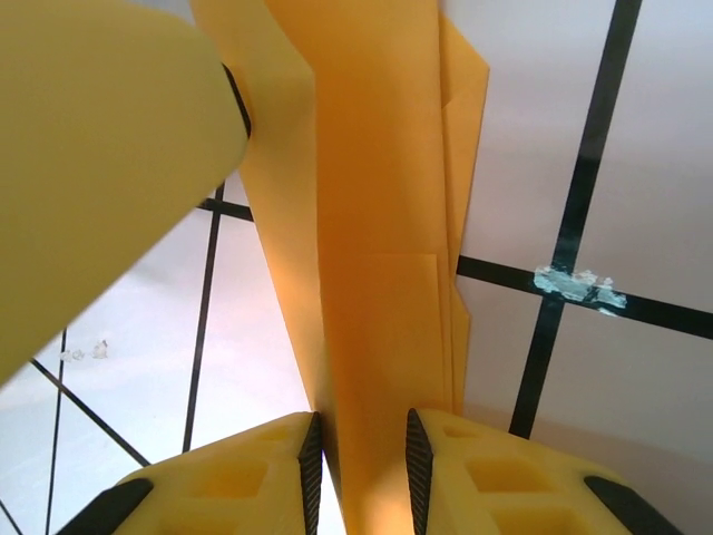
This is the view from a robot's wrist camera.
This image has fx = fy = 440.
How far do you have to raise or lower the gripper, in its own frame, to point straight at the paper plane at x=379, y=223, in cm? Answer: It's 4cm up.
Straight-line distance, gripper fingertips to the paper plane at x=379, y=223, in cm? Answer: 4cm from the fingertips.
